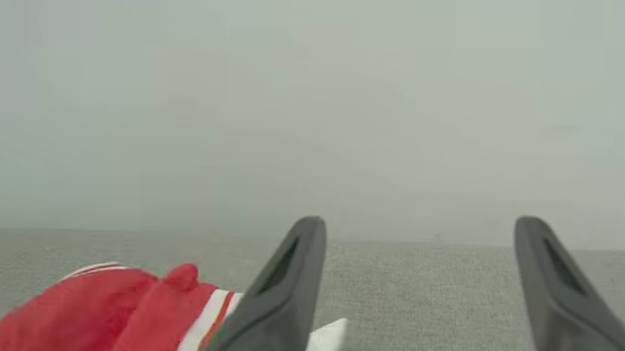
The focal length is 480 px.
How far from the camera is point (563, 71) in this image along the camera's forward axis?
0.500 meters

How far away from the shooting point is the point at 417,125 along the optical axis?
566 millimetres

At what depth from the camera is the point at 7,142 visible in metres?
0.720

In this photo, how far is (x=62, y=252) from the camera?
1.488 feet

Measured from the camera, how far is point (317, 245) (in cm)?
10.3

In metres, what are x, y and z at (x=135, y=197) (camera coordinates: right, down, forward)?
(-0.236, 0.031, 0.702)

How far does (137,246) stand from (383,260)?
219mm

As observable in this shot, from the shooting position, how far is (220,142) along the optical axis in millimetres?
639

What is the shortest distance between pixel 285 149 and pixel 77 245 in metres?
0.252

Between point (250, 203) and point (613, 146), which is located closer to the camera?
point (613, 146)

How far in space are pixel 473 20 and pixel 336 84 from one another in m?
0.173

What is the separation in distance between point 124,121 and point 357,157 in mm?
299

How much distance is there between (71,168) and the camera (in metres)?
0.710

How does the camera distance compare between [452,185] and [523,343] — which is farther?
[452,185]

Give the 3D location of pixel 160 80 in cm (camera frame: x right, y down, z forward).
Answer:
(-18.0, -11.5, 63.0)

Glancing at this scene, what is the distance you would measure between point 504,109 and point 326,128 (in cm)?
21.8

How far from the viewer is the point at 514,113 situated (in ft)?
1.740

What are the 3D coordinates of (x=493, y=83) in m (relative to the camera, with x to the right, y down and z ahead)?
(0.208, -0.109, 0.526)

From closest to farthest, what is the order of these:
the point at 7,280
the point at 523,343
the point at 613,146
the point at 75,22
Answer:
the point at 523,343, the point at 7,280, the point at 613,146, the point at 75,22

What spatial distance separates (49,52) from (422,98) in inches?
18.15

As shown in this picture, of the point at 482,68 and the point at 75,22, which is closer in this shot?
the point at 482,68

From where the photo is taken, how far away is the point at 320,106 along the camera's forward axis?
58.8cm

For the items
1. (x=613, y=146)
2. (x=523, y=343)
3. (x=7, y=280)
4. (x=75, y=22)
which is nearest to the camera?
(x=523, y=343)
